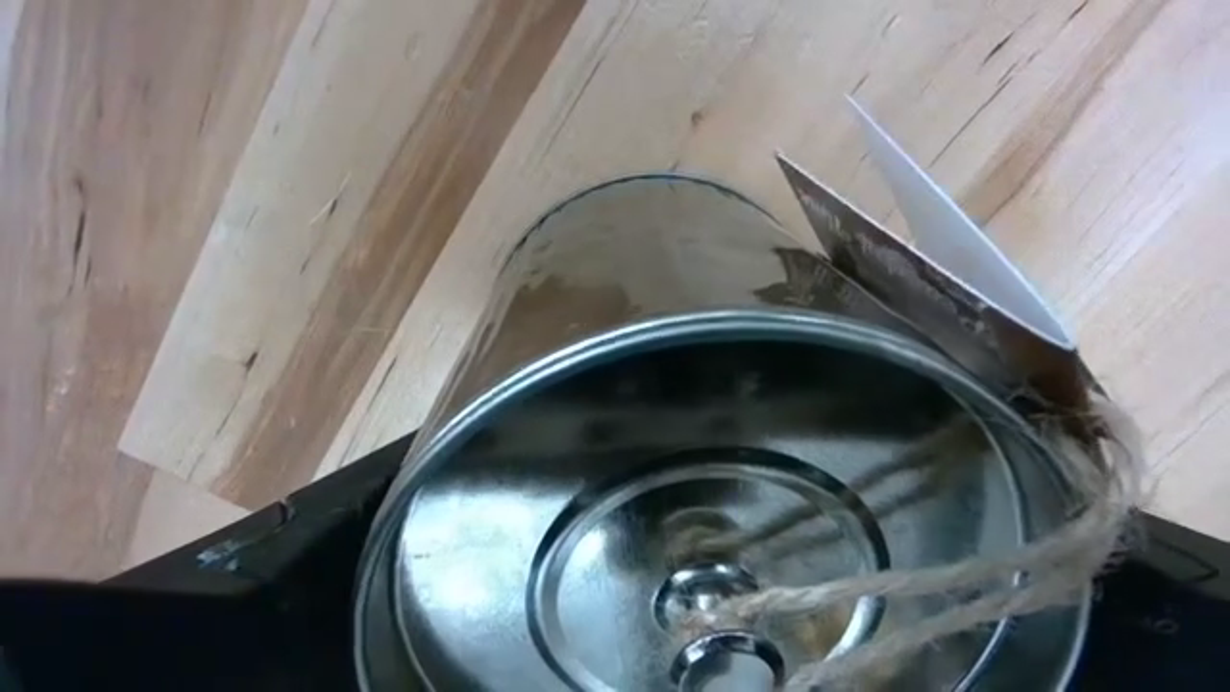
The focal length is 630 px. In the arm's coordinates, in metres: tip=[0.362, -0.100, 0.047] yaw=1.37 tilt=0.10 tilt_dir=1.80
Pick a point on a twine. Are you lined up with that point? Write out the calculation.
Twine: at (961, 566)
Spot straight below the gripper: (676, 462)
Offset right in the image ≈ 0.024 m
Offset up in the image ≈ 0.008 m (as if seen from straight overhead; perspective puts the point's pixel below the landing spot)
Image right, in the arm's axes = (cos(yaw), sin(yaw)) = (cos(1.37), sin(1.37)) = (0.199, 0.980)
Image up, in the arm's axes = (-sin(yaw), cos(yaw)) = (-0.980, 0.199)
Move = offset right × image right + offset up × image up = 0.024 × (0.199, 0.980) + 0.008 × (-0.980, 0.199) = (-0.003, 0.025) m
Goal = tip + move = (0.362, -0.100) + (-0.003, 0.025) = (0.359, -0.075) m
Distance to move = √((-0.003)² + 0.025²) = 0.025 m
Lined up (within 0.02 m)? 0.025 ≥ 0.02, so no
